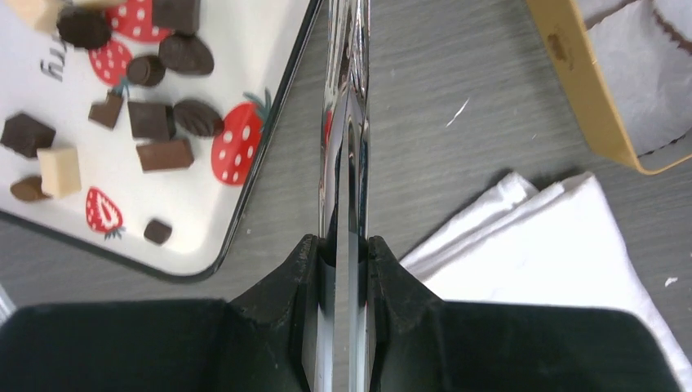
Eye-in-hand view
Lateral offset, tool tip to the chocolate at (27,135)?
23.0 cm to the left
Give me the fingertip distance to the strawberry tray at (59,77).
approx. 25.6 cm
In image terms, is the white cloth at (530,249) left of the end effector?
no
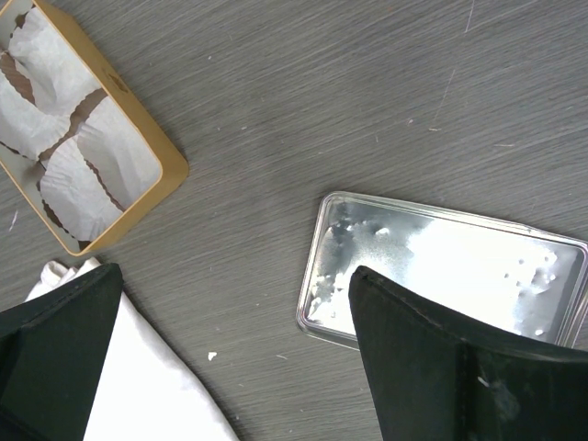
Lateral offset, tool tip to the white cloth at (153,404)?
7.6 cm to the left
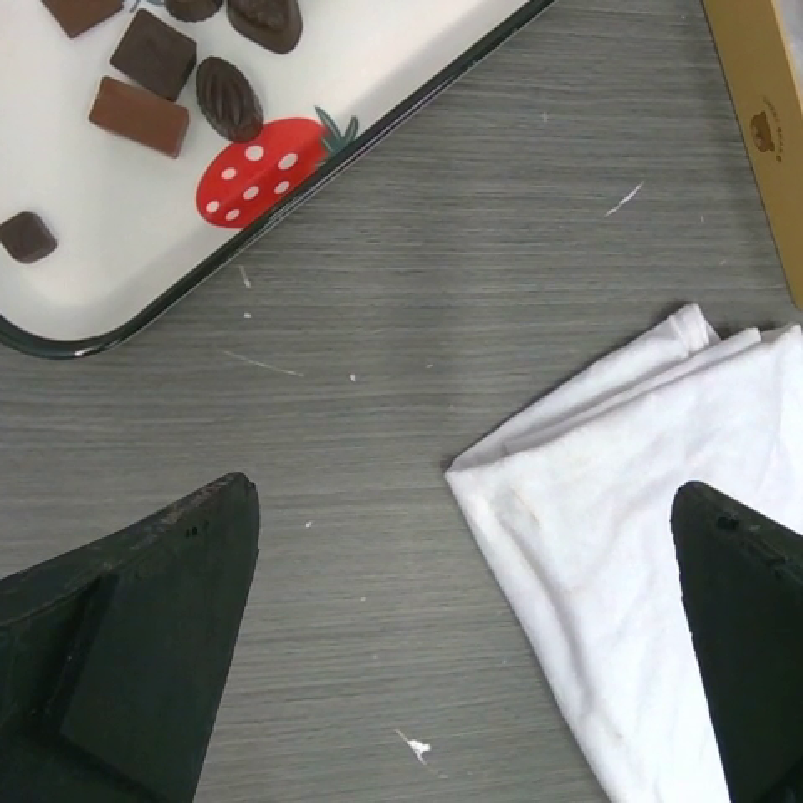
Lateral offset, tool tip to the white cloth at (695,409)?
11.0 cm to the right
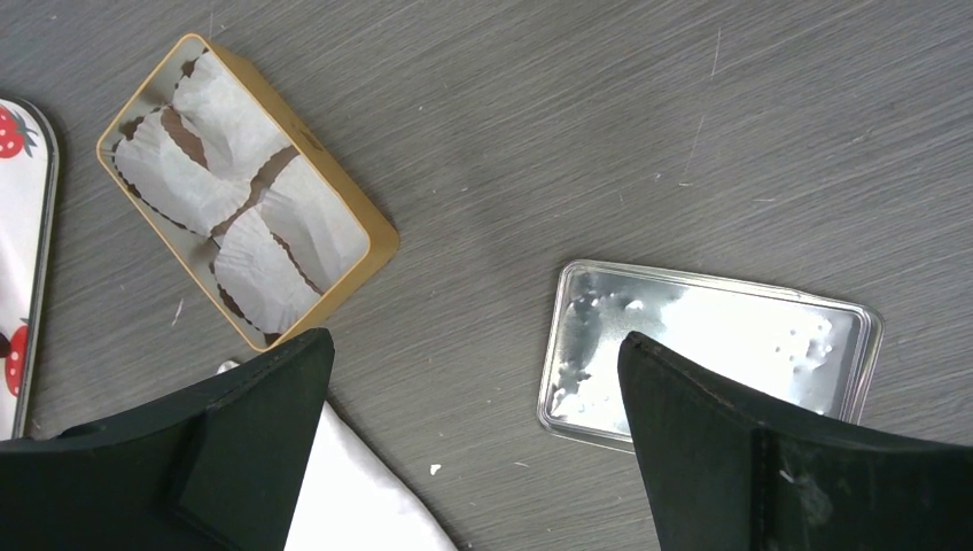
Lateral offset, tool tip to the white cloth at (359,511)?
8.5 cm to the left
